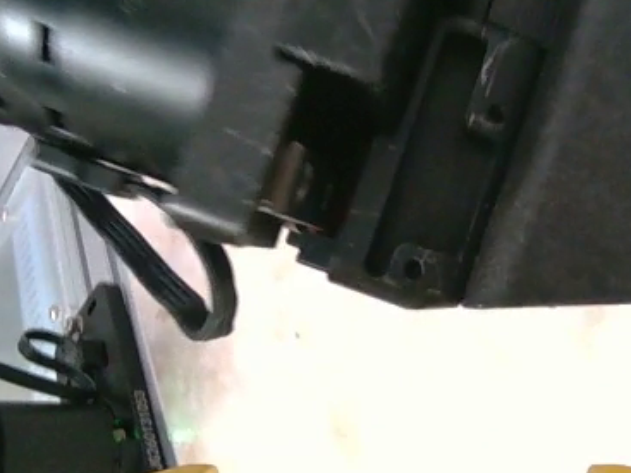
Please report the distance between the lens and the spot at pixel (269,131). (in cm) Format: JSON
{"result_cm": 7.8}

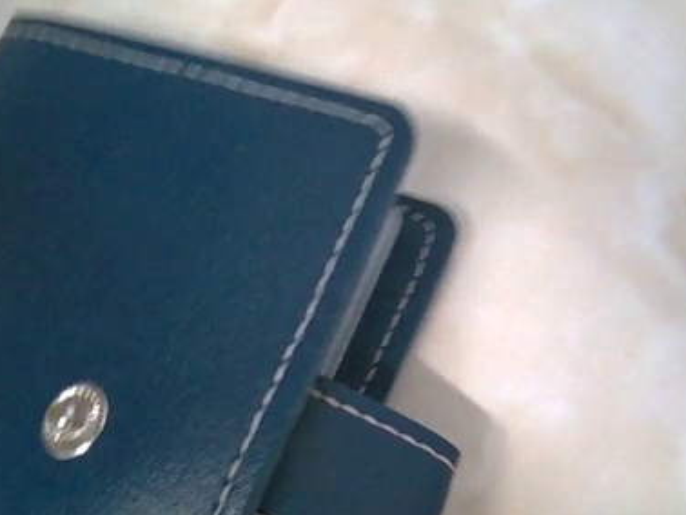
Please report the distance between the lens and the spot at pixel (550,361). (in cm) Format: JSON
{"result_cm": 10.6}

